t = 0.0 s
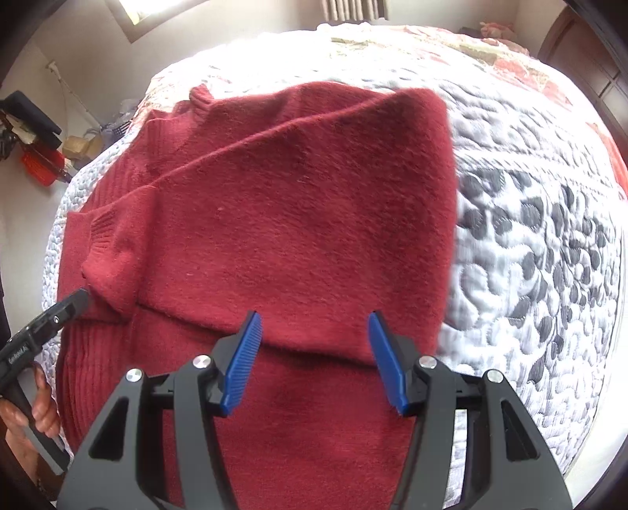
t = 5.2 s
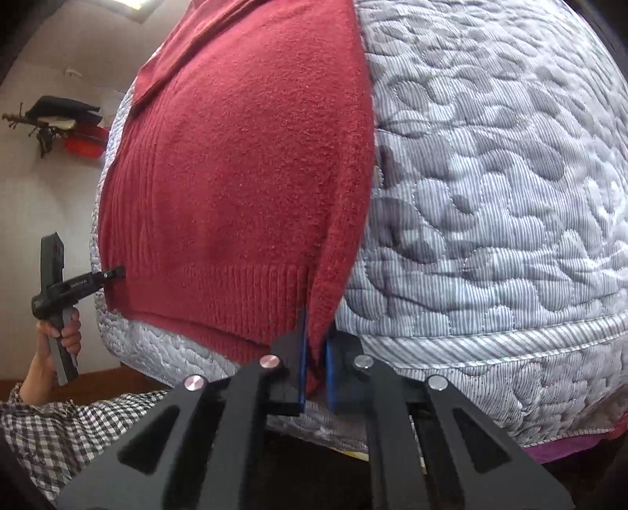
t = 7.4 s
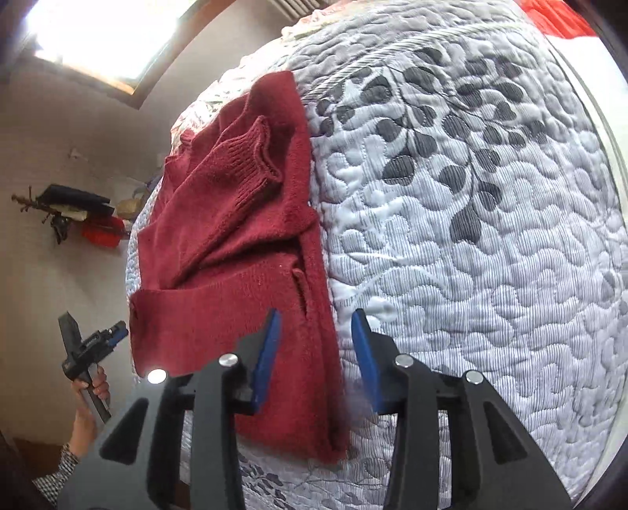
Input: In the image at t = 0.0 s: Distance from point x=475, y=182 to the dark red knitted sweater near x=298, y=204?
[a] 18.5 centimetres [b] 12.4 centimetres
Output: b
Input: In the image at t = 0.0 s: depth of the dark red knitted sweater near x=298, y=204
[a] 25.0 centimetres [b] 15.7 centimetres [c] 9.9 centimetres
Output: b
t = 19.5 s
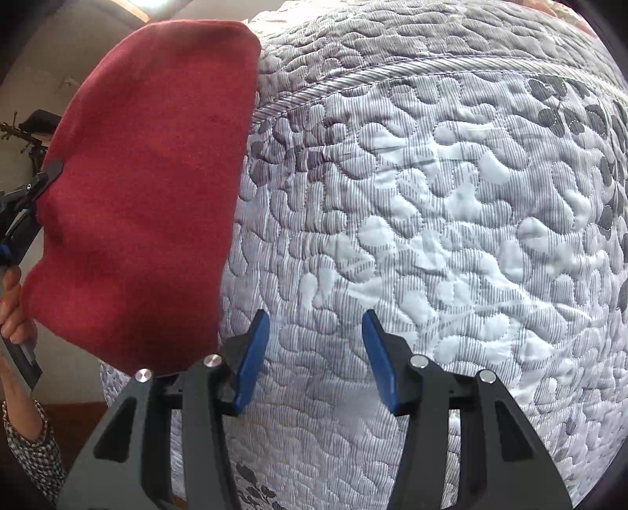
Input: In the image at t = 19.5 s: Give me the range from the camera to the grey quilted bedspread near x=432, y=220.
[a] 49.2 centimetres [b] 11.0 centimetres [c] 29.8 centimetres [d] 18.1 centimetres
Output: c
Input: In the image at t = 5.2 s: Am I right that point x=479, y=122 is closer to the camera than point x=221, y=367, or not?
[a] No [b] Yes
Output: b
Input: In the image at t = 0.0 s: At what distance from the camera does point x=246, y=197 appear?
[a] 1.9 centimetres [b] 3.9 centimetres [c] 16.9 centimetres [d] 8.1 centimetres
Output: c
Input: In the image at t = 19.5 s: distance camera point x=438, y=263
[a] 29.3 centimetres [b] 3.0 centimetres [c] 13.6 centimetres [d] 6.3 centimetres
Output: a
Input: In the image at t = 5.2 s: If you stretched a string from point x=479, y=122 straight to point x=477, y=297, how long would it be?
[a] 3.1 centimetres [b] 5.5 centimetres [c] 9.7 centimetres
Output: c
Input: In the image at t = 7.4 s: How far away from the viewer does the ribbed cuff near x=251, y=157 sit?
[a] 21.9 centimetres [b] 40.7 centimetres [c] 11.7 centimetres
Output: a
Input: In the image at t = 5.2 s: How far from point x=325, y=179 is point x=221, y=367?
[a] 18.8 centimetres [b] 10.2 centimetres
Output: a
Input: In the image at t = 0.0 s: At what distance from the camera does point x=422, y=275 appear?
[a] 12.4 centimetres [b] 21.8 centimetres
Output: a
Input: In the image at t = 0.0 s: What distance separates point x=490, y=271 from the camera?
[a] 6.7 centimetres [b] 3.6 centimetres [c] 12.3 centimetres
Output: c
